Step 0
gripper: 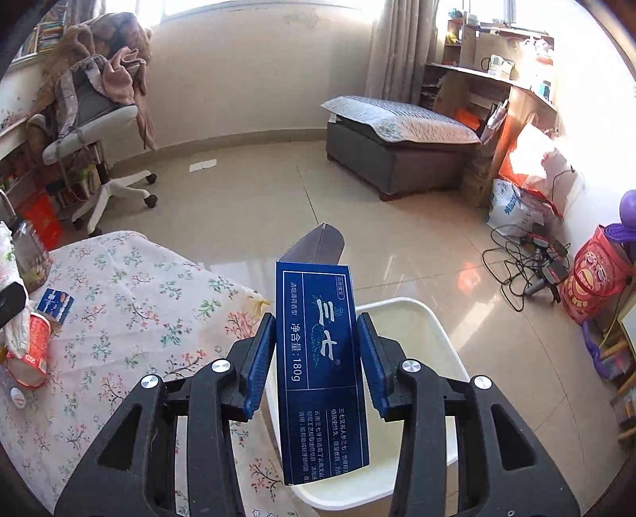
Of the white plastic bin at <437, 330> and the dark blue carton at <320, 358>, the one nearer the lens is the dark blue carton.
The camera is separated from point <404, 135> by 77.3 centimeters.
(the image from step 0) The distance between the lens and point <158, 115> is 118.9 centimeters.
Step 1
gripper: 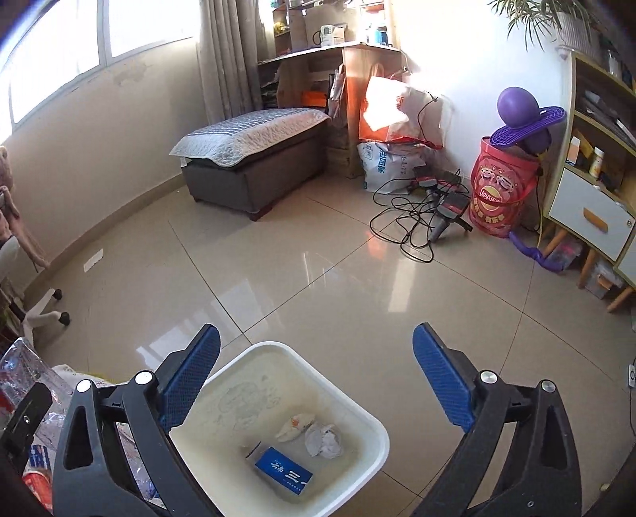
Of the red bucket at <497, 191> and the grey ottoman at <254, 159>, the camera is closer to the red bucket.
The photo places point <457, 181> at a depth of 88.5 centimeters.
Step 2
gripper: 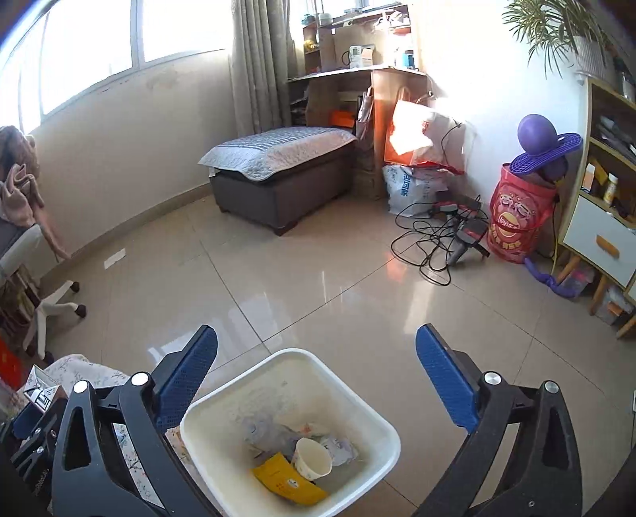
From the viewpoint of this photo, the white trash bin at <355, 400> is 25.7 centimeters away.
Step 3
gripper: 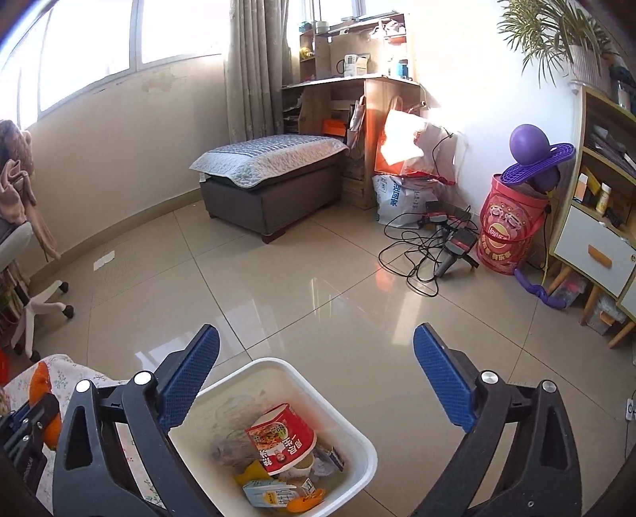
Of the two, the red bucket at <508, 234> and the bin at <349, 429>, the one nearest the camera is the bin.
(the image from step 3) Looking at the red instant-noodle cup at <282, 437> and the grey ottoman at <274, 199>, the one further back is the grey ottoman.
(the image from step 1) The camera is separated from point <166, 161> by 131.7 centimeters.
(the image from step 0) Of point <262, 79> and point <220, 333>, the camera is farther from point <262, 79>.
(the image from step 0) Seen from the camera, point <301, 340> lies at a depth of 10.2 centimeters.
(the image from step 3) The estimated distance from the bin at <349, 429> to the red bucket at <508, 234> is 86.1 centimeters.
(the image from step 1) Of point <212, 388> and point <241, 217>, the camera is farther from point <241, 217>.
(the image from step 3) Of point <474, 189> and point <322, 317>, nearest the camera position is point <322, 317>.
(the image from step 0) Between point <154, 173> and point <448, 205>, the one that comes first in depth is point <448, 205>.
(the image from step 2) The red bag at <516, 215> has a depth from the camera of 67.0 centimeters.
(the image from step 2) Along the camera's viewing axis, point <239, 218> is 122.9 centimeters out.
